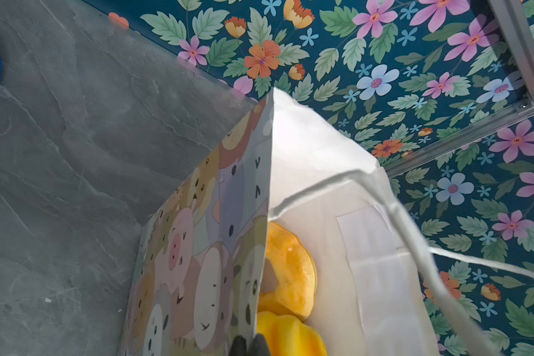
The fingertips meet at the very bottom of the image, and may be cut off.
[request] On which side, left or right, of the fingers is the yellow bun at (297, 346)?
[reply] Right.
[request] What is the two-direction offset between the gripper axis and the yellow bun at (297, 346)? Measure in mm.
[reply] It's 34 millimetres right and 80 millimetres down in the gripper's frame.
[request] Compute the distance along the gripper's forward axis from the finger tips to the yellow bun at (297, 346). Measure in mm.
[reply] Roughly 59 millimetres ahead of the tips.
